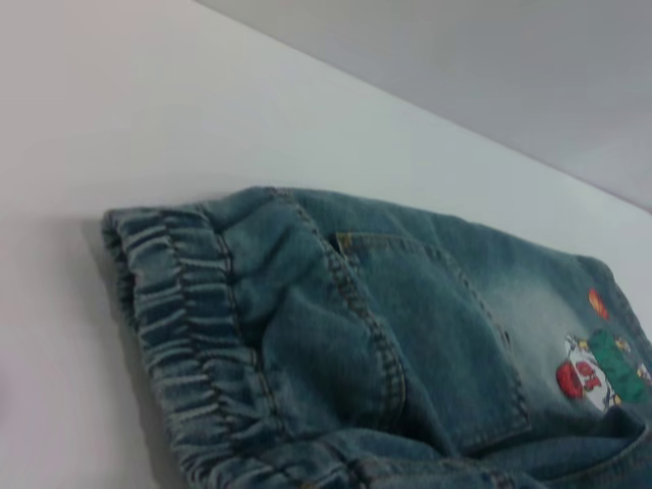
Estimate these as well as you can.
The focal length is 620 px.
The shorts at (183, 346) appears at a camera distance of 23.2 cm.
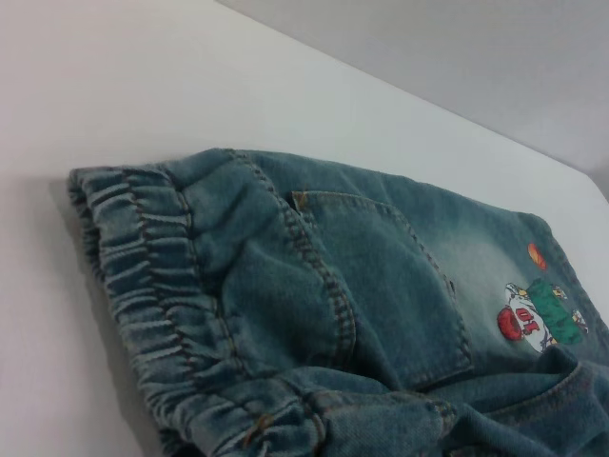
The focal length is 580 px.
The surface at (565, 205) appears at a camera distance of 72.4 cm.
